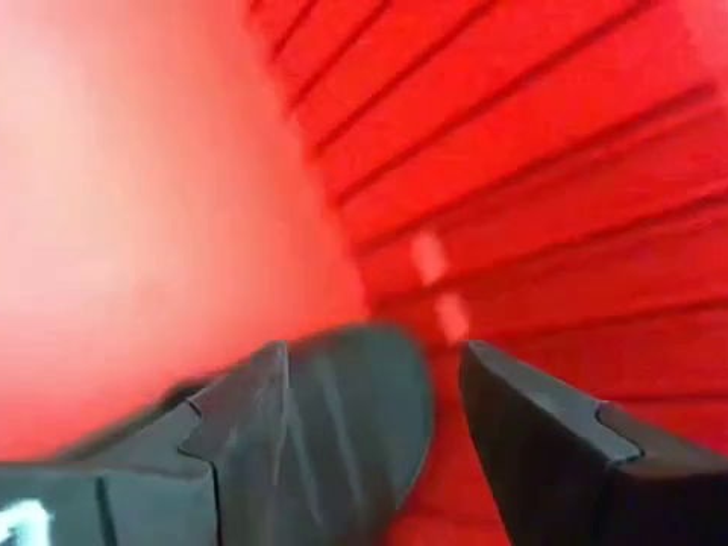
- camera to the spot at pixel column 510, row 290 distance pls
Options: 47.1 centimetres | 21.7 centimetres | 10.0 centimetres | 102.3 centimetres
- 21.7 centimetres
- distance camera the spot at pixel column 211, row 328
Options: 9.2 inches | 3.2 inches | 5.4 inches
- 9.2 inches
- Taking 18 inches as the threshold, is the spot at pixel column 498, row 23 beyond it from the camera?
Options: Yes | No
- No
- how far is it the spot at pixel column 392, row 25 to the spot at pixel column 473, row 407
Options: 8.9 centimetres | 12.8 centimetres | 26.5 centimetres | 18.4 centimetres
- 18.4 centimetres
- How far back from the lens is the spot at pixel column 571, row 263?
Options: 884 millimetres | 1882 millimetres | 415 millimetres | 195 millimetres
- 195 millimetres
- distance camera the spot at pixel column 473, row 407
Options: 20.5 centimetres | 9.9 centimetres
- 9.9 centimetres
